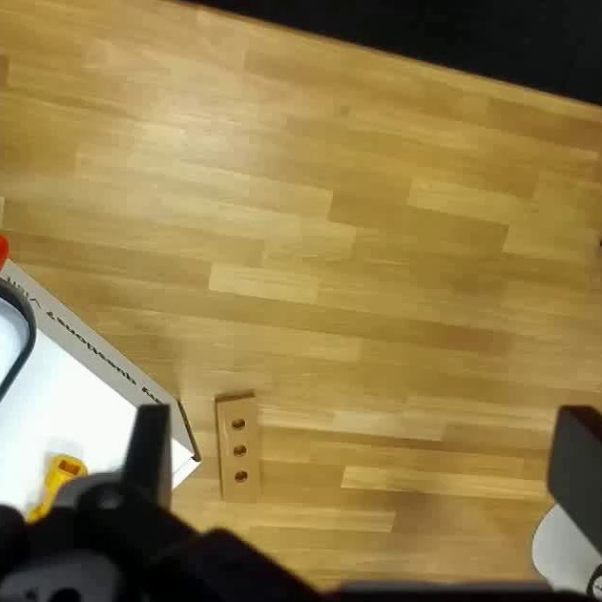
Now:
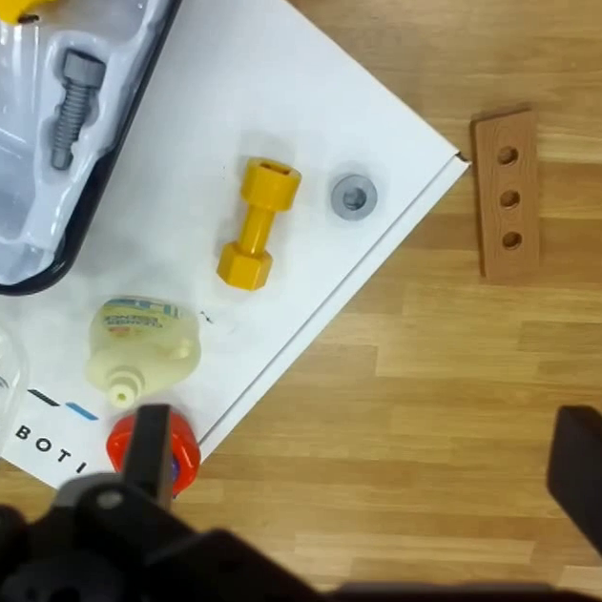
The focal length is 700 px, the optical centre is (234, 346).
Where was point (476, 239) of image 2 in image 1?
[217, 474]
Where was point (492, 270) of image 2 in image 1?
[228, 494]
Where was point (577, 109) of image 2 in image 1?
[284, 395]
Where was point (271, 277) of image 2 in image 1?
hidden
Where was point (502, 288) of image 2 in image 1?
[236, 504]
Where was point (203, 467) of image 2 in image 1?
out of view
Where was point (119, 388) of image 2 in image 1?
out of view
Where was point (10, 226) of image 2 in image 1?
out of view
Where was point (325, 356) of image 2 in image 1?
hidden
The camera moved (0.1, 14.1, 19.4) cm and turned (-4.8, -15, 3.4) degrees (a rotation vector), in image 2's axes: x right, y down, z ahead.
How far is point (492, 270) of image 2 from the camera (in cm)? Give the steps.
Same point in image 1: (228, 494)
Lens distortion: small
Without the rotation = (228, 494) rotated by (4.8, 15, -3.4) degrees = (421, 432)
Shift in y = 432 - 270 = 162 px
Pixels from centre = 432 - 346 = 86 px
Depth = (focal length * move down - pixels from centre * move ahead) / shift = (700 * 14.1 - 86 * 19.4) / 162 = (9870 - 1668.4) / 162 = 8201.6 / 162 = 50.6 cm
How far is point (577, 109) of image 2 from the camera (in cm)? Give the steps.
Same point in image 1: (284, 395)
Lens distortion: small
Without the rotation = (284, 395) rotated by (4.8, 15, -3.4) degrees = (477, 328)
Shift in y = 328 - 109 = 219 px
Pixels from centre = 328 - 346 = -18 px
Depth = (focal length * move down - pixels from centre * move ahead) / shift = (700 * 14.1 - (-18) * 19.4) / 219 = (9870 - (-349.2)) / 219 = 10219.2 / 219 = 46.7 cm
